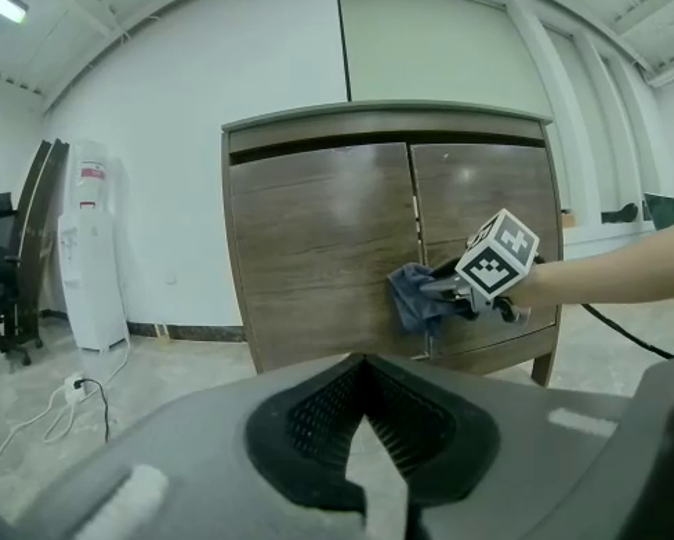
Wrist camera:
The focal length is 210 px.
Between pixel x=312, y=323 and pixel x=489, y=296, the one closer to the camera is pixel x=489, y=296.
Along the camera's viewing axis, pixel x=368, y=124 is 34 centimetres out.
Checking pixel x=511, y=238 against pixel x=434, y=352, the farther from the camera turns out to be pixel x=434, y=352.
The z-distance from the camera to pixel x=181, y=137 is 88 centimetres.
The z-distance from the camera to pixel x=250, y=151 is 37 centimetres.
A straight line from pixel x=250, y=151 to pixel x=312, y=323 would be 37 centimetres long.
